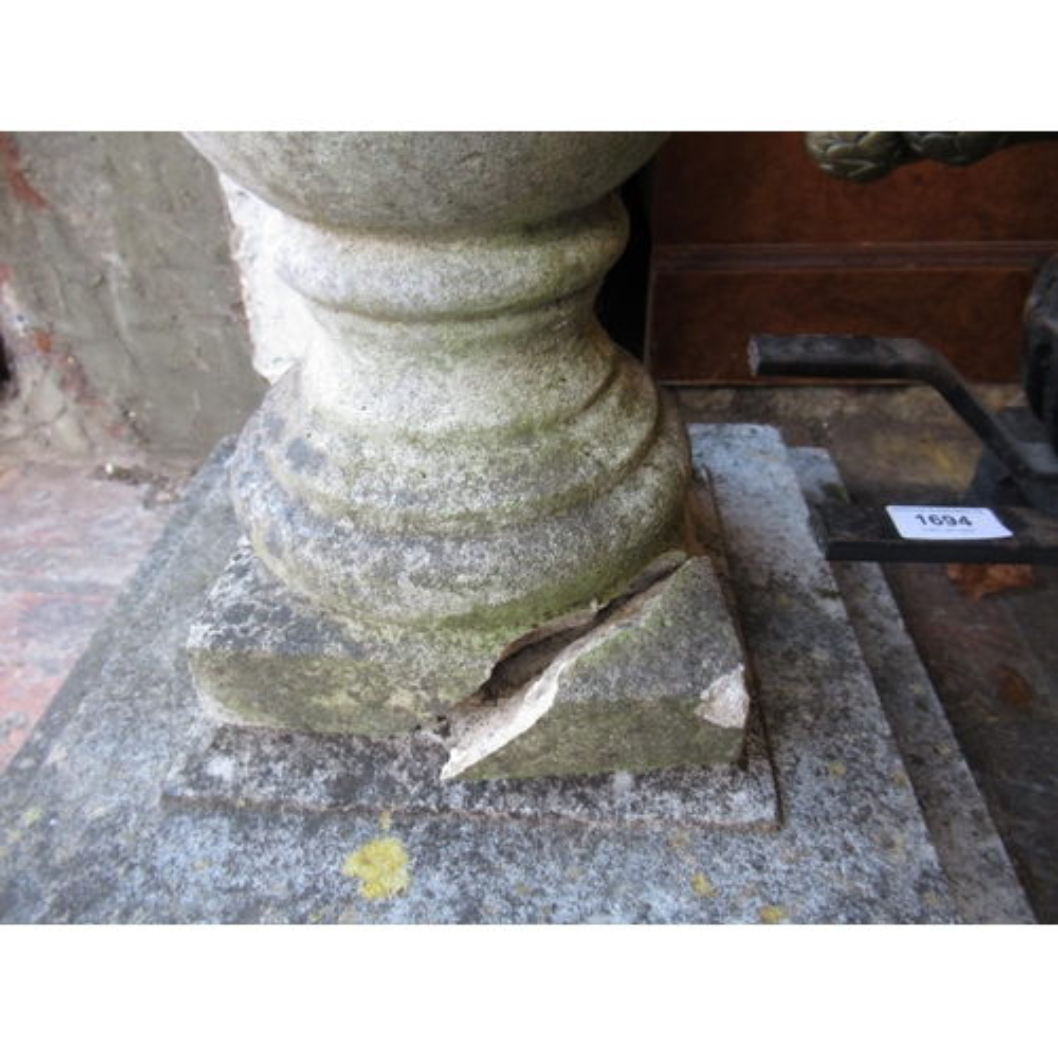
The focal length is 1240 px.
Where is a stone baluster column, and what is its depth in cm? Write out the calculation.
Location: (434, 426)
Edge pixels: (367, 731), (498, 134)
Apparent span = √((498 − 367)² + (731 − 134)²) = 611 px
True span ≈ 23.1 cm
Depth = focal length × true span ÷ apparent span = 1240 × 23.1 ÷ 611 = 46.9 cm
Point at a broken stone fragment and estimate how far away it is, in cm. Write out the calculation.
Location: (625, 692)
Edge pixels: (443, 777), (737, 640)
Apparent span = √((737 − 443)² + (777 − 640)²) = 324 px
True span ≈ 12.2 cm
Depth = focal length × true span ÷ apparent span = 1240 × 12.2 ÷ 324 = 46.7 cm
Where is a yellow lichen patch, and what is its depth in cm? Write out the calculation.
Location: (379, 868)
Edge pixels: (343, 866), (409, 872)
Apparent span = √((409 − 343)² + (872 − 866)²) = 66 px
True span ≈ 2.4 cm
Depth = focal length × true span ÷ apparent span = 1240 × 2.4 ÷ 66 = 45.1 cm
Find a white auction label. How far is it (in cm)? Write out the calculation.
Location: (946, 523)
Edge pixels: (889, 515), (1012, 534)
Apparent span = √((1012 − 889)² + (534 − 515)²) = 124 px
True span ≈ 5.3 cm
Depth = focal length × true span ÷ apparent span = 1240 × 5.3 ÷ 124 = 53.0 cm
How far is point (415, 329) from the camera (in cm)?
45.4
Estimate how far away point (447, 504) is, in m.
0.463
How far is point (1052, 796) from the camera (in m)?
0.541
